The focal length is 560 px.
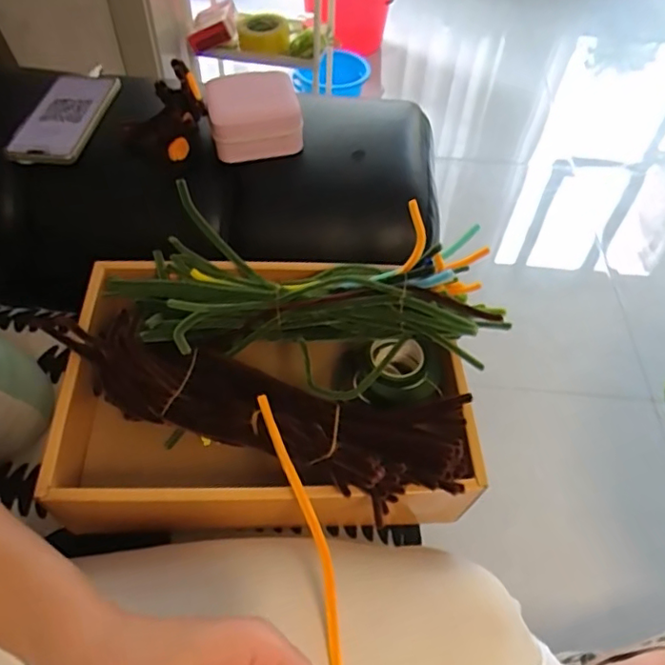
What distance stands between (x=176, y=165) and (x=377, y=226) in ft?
0.758

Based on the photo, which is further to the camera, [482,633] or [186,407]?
[186,407]

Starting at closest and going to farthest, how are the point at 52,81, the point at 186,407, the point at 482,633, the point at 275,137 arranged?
the point at 482,633, the point at 186,407, the point at 275,137, the point at 52,81

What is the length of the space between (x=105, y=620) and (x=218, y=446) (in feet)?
0.787

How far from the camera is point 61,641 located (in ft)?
0.828

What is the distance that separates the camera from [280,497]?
42.0cm

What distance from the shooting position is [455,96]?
2.656m

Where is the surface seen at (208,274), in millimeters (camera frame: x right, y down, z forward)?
(-117, -54, 525)

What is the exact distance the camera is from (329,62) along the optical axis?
1.378 metres

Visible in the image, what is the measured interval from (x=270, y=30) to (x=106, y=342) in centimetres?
100.3

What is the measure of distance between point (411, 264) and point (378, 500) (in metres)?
0.197

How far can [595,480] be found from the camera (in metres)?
0.946

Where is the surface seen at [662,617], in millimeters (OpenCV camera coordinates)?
(483, 417, 813)

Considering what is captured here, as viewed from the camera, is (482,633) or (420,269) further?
(420,269)

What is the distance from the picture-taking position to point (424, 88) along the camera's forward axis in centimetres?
258.4

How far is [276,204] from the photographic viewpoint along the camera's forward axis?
0.621m

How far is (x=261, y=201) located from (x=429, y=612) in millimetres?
436

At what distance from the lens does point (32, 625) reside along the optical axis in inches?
10.23

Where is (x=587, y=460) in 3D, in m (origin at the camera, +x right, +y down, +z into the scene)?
(0.442, 0.222, 0.965)

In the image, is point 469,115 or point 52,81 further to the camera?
point 469,115

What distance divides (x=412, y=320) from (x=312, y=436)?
0.416ft

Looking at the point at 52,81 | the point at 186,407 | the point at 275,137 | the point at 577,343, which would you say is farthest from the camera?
the point at 577,343

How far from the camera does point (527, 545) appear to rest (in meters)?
0.888
